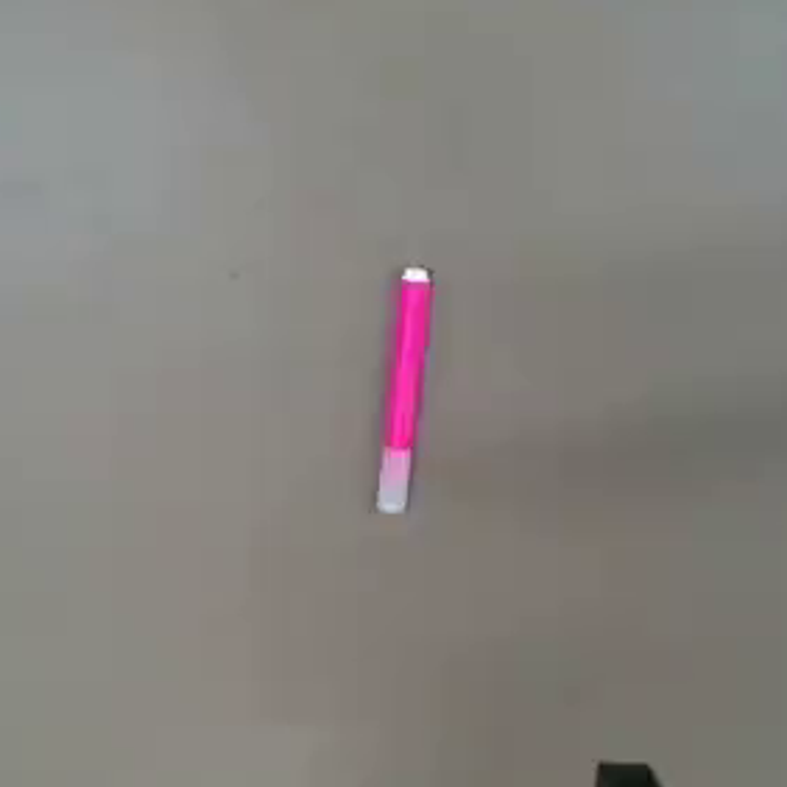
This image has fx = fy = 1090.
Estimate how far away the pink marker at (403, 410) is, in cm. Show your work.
Actual size ≈ 13.1 cm
Endpoints: (392, 513), (419, 269)
Size in the image = √((419 − 392)² + (513 − 269)²) = 245 px
Depth = focal length × actual size ÷ size in the image = 1090 × 13.1 ÷ 245 = 58.3 cm
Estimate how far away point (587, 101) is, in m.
0.559
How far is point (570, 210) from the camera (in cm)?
57.0
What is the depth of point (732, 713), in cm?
62.8
